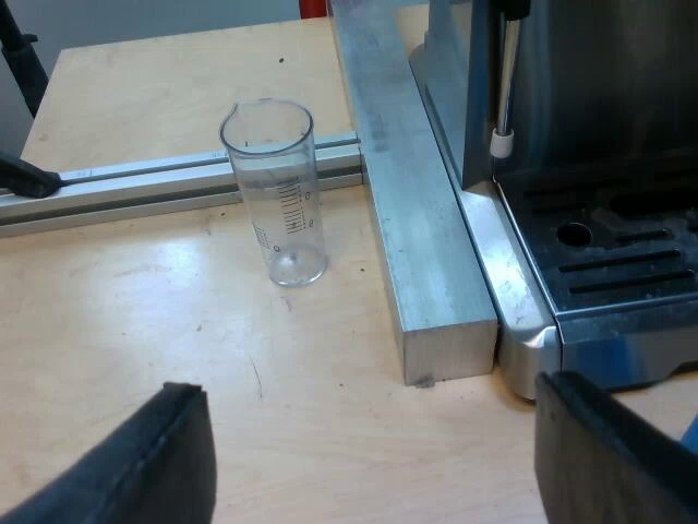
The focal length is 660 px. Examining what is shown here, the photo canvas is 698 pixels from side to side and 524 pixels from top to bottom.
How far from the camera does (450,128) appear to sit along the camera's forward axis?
430mm

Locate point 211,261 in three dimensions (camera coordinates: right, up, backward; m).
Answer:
(-0.104, 0.012, -0.470)

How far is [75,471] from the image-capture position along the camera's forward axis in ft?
0.282

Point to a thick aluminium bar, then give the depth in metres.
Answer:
(409, 209), 0.413 metres

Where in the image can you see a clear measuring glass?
[276, 197]

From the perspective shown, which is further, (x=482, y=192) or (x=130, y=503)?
(x=482, y=192)

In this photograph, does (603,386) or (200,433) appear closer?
(200,433)

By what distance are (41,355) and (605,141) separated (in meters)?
0.377

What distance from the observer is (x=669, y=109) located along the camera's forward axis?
0.398 metres

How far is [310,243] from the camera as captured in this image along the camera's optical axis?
42.7 cm

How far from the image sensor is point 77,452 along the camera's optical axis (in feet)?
1.230

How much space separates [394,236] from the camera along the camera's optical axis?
397 millimetres

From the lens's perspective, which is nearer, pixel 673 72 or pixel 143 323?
pixel 673 72

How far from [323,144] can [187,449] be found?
0.425m

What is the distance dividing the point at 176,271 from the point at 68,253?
8.8 centimetres

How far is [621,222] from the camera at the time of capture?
1.253 feet

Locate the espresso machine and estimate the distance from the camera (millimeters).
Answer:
(589, 164), 417 millimeters

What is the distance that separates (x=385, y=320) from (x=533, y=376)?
109 millimetres

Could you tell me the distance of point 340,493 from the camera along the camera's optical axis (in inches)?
13.60

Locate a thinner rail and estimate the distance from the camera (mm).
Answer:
(141, 181), 501 mm

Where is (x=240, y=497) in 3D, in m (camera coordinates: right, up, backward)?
(-0.061, -0.115, -0.348)
